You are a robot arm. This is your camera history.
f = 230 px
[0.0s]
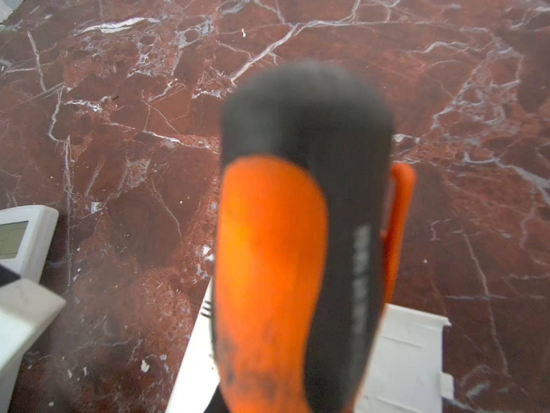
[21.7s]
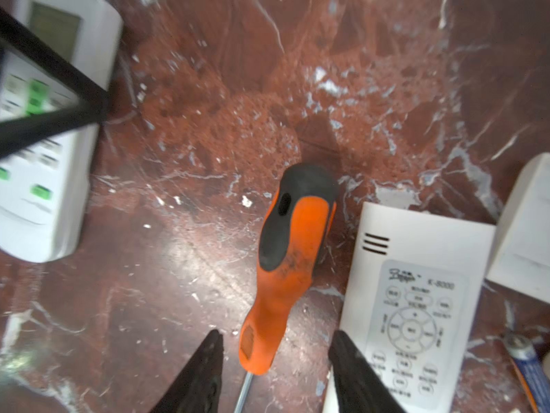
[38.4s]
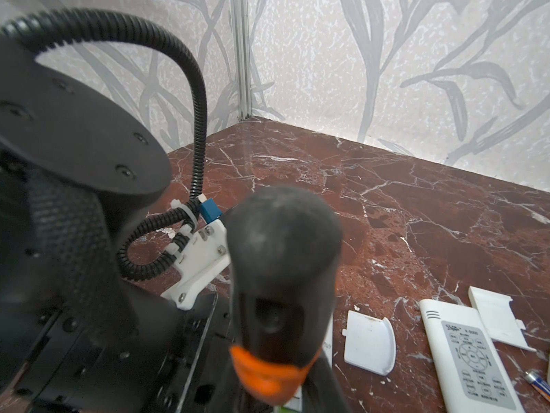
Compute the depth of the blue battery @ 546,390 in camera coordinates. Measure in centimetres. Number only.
19.3

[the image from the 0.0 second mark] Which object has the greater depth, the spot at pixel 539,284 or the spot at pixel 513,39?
spot at pixel 513,39

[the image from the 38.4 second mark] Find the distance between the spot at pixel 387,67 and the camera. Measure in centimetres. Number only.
52.3

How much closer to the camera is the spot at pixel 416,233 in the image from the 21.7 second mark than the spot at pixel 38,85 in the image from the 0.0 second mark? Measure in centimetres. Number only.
16.4

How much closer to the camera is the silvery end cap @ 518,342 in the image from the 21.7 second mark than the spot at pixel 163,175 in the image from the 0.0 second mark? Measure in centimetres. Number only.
7.9

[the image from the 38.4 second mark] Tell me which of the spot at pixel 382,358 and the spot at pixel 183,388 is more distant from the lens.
spot at pixel 382,358

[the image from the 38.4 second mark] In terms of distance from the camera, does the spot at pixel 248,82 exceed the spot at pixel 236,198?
yes

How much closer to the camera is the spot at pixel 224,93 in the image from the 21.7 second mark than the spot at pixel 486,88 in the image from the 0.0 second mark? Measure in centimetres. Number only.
3.3

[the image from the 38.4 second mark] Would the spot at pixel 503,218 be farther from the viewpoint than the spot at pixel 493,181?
no

